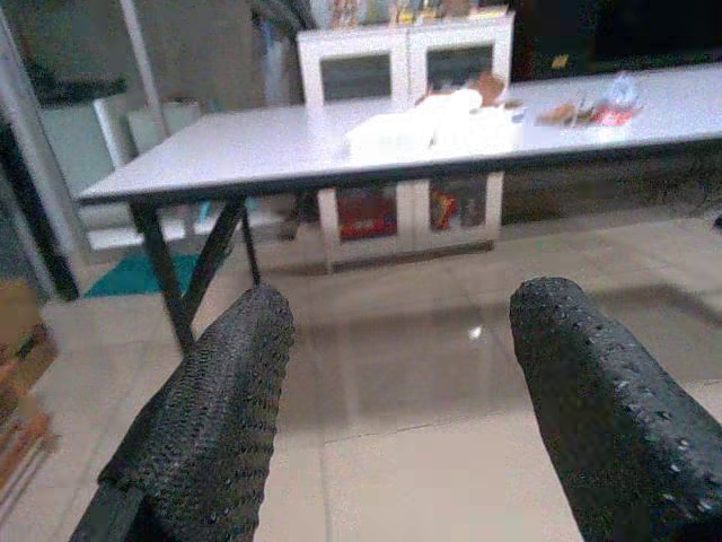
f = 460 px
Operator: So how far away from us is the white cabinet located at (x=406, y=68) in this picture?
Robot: 58.7 inches.
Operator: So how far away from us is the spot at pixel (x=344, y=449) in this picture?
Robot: 41.6 inches.
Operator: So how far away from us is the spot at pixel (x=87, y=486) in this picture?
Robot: 39.9 inches.
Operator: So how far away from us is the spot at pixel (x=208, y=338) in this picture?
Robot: 3.1 inches.
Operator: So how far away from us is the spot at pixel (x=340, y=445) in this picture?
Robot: 42.1 inches.
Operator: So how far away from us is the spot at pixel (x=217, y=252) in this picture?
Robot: 33.7 inches.
